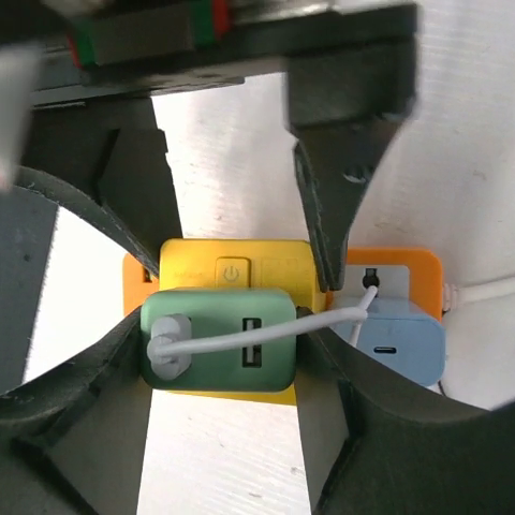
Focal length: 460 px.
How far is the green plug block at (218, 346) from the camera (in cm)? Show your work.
True size ≈ 2.6 cm
Endpoints: (218, 290), (218, 391)
Size in pixels = 391 − 290 = 101 px
Depth = focal length × true size ÷ size in pixels = 460 × 2.6 ÷ 101 = 11.8 cm
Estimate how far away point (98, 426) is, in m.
0.081
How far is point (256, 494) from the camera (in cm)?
26.7
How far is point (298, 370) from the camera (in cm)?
12.9
